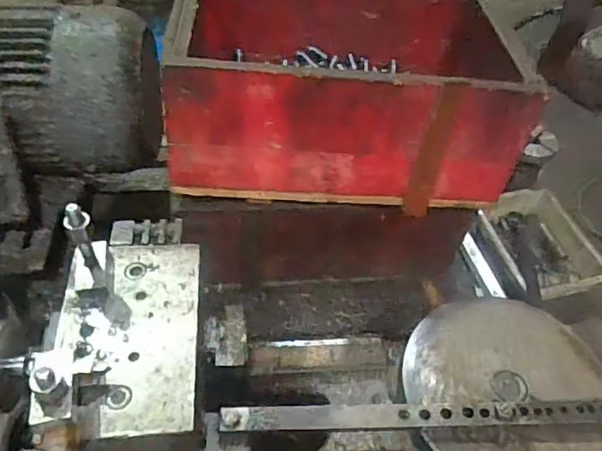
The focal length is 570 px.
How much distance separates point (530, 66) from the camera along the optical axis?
0.544 meters

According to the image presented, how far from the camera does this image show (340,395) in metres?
0.543

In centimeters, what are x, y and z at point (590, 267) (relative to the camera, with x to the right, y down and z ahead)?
(38.6, 5.7, 75.4)

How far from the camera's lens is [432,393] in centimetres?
49.4

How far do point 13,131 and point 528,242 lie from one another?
0.666m

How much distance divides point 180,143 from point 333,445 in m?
0.311

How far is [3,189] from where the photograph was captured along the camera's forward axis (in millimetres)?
581

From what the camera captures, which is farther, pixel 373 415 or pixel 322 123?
pixel 322 123

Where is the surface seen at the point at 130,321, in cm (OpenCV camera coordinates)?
(-14.2, 8.0, 46.9)

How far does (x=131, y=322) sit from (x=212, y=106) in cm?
20.1

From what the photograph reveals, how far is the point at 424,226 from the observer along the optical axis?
668 millimetres

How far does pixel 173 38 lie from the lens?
20.37 inches

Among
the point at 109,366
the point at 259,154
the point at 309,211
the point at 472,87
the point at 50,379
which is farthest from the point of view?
the point at 309,211

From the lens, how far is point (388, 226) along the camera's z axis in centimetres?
66.3

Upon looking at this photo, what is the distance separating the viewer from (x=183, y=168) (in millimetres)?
563

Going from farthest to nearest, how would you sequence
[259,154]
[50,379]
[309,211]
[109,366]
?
[309,211] > [259,154] > [109,366] > [50,379]

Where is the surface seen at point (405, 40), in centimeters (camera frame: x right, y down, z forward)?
(13.0, -23.0, 70.1)

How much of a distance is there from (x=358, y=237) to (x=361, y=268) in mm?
67

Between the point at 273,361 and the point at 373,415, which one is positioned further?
the point at 273,361

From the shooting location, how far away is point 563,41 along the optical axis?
70.73 inches

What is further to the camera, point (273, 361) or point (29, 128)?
point (29, 128)

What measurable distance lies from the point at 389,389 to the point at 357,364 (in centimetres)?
3.9

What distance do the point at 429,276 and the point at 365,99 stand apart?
0.318 metres
